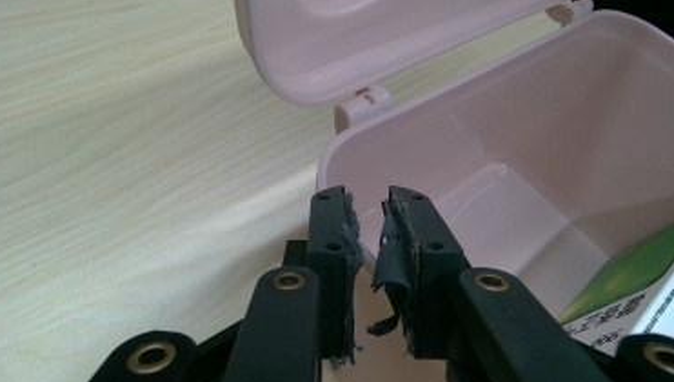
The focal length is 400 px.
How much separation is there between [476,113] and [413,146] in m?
0.049

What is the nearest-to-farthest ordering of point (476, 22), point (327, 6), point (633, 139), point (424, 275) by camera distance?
point (424, 275) → point (327, 6) → point (476, 22) → point (633, 139)

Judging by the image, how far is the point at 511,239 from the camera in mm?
269

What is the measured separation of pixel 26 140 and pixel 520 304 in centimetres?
30.0

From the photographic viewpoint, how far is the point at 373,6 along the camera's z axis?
0.399ft

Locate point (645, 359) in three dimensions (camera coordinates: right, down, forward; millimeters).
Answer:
(46, 25, 57)

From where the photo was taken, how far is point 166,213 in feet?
0.790

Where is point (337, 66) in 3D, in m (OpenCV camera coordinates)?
(0.000, -0.040, 0.127)

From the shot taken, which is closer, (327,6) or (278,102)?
(327,6)

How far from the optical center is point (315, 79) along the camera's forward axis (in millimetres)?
121

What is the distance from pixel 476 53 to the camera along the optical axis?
0.394m

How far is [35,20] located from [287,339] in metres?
0.377

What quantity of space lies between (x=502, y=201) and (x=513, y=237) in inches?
1.11

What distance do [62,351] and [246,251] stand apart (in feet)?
0.337

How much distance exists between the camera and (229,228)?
243 millimetres

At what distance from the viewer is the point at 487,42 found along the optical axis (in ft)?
1.336

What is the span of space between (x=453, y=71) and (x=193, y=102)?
23.3 centimetres

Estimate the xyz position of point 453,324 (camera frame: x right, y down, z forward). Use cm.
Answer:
(2.3, 2.6, 7.6)

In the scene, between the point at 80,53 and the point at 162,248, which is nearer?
the point at 162,248

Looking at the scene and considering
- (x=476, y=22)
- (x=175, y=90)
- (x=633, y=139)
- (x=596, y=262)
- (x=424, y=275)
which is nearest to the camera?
(x=424, y=275)

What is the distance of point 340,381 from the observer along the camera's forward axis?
20.3cm

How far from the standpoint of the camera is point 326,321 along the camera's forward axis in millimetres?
78

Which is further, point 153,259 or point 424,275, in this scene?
point 153,259
